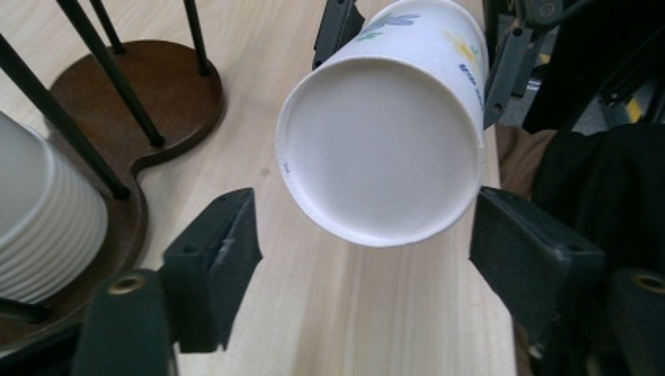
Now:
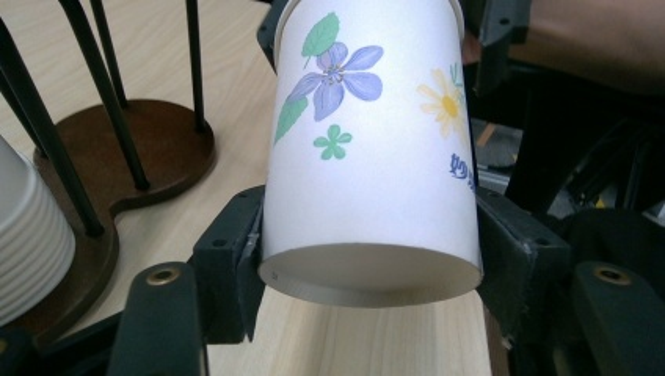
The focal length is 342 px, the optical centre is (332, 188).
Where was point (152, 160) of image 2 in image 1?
[162, 112]
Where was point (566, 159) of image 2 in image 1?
[604, 65]
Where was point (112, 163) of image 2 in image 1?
[122, 119]
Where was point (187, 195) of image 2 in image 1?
[203, 146]
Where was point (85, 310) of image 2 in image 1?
[129, 269]
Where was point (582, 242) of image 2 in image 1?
[612, 163]
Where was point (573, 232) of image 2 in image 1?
[603, 153]
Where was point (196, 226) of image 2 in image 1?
[217, 178]
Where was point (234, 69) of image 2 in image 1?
out of view
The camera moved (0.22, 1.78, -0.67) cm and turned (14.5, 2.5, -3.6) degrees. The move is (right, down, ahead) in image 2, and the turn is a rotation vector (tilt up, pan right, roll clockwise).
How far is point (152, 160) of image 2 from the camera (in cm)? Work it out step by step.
Match in image 1: (162, 112)
Lens distortion: small
Corrected for the turn = (162, 112) rotated by (-14.5, -2.5, 3.6) degrees = (150, 188)
Parallax in y = 188 - 160 = 28 px
Pixels from centre = 188 - 188 = 0 px
Depth = (focal length × move down - pixels from centre × move ahead) / parallax = (342 × 1.78 - 0 × (-0.67)) / 28 = (608.76 - 0) / 28 = 608.76 / 28 = 21.7 cm
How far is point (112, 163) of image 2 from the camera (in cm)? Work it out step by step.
Match in image 1: (122, 119)
Lens distortion: small
Corrected for the turn = (122, 119) rotated by (-14.5, -2.5, 3.6) degrees = (108, 192)
Parallax in y = 192 - 163 = 29 px
Pixels from centre = 192 - 188 = 4 px
Depth = (focal length × move down - pixels from centre × move ahead) / parallax = (342 × 1.78 - 4 × (-0.67)) / 29 = (608.76 - (-2.68)) / 29 = 611.44 / 29 = 21.1 cm
